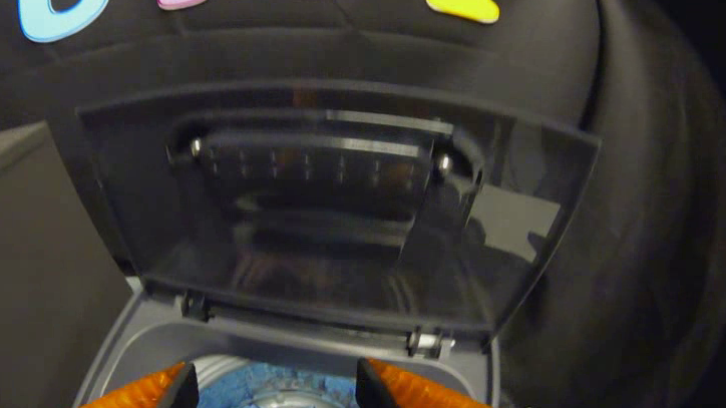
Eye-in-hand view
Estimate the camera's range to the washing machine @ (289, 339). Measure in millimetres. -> 265
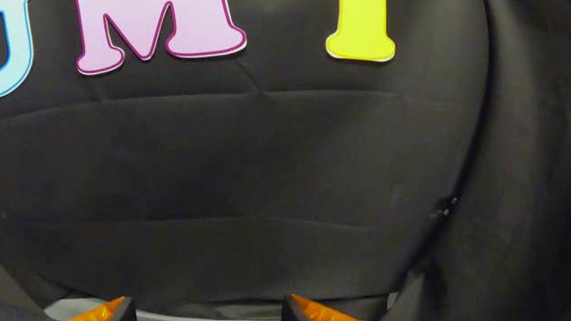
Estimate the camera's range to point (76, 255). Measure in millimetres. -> 672
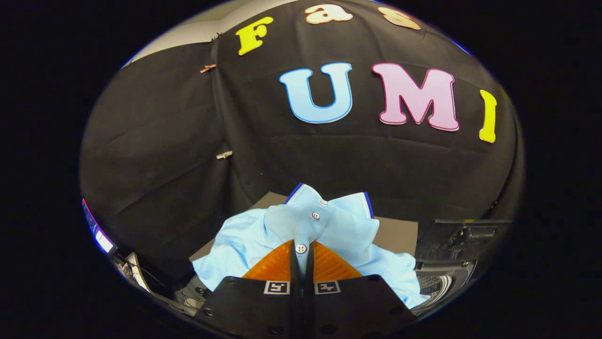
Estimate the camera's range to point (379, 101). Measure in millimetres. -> 508
